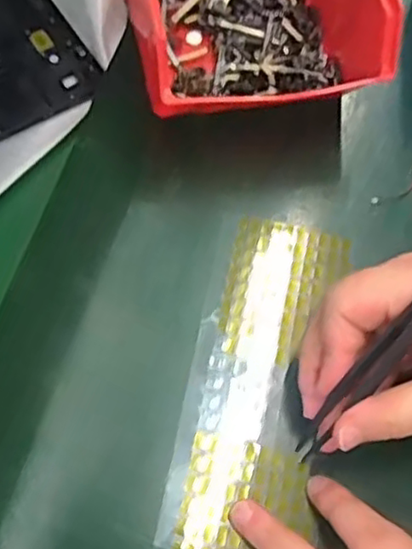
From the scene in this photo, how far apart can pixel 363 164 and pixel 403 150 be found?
23 millimetres

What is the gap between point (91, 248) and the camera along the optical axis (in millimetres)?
339

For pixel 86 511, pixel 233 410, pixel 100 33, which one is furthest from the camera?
pixel 100 33

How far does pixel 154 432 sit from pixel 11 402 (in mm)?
69

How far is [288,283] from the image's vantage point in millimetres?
334

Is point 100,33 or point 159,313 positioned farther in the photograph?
point 100,33

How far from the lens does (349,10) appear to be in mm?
411

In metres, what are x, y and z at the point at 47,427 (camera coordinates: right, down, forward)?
(-0.072, 0.070, 0.281)

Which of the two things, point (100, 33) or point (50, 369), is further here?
point (100, 33)

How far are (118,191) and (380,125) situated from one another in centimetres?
15.0

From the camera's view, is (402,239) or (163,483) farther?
(402,239)

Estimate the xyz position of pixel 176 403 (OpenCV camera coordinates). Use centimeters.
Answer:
(-1.4, 6.1, 29.7)

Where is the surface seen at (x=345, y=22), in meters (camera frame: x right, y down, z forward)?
(0.077, -0.138, 0.411)

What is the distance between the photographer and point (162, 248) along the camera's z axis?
1.117 ft

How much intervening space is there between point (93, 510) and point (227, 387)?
85 millimetres

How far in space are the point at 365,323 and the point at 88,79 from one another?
0.229m

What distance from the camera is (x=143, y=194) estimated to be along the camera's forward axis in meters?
0.356

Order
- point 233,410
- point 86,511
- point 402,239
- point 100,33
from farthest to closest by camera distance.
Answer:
point 100,33, point 402,239, point 233,410, point 86,511

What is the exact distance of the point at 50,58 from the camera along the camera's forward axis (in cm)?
40.7

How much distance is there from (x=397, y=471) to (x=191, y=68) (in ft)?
0.803

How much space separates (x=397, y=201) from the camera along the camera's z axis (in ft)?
1.192

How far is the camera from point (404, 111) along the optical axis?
1.274 ft

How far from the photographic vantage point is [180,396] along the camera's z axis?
0.982ft
